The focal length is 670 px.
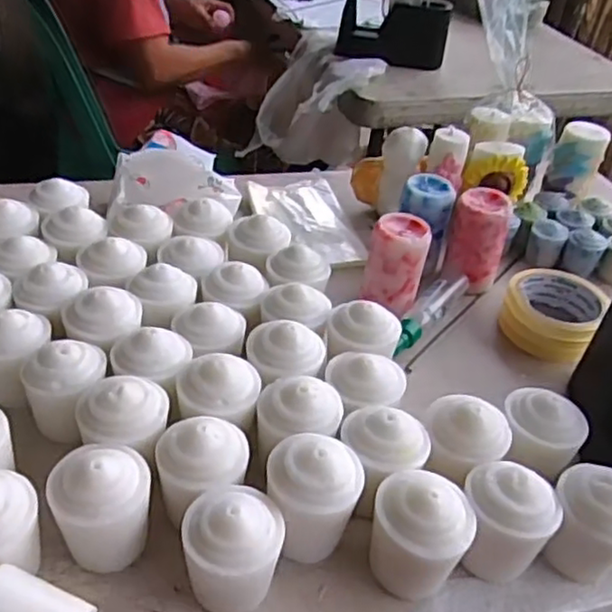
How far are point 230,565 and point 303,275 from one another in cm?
28.8

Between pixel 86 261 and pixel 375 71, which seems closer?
pixel 86 261

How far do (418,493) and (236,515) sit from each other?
10.6 centimetres

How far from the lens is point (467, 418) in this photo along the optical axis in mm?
444

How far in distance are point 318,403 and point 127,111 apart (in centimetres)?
111.8

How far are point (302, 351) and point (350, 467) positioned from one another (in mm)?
113

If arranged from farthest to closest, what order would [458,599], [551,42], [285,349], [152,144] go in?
[551,42], [152,144], [285,349], [458,599]

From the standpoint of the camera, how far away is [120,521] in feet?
1.235

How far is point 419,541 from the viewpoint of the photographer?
37.8cm

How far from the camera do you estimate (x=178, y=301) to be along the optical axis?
0.534 meters

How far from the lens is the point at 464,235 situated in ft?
2.162

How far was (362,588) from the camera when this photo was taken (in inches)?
16.26

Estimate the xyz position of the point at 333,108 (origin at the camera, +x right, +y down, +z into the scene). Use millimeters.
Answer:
(46, -339, 1160)

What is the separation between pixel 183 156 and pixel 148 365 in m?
0.295

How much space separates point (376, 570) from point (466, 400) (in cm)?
12.6

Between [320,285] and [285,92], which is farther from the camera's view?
[285,92]

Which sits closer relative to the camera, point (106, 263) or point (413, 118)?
point (106, 263)

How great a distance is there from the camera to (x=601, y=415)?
1.669ft

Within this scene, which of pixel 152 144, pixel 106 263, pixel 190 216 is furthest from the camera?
pixel 152 144

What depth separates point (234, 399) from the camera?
1.476ft

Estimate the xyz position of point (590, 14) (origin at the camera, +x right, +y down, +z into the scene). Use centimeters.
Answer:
(99.0, -101.6, 238.8)

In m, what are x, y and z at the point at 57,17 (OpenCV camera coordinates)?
(-0.462, -0.536, 1.237)

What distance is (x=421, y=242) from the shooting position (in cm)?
58.8
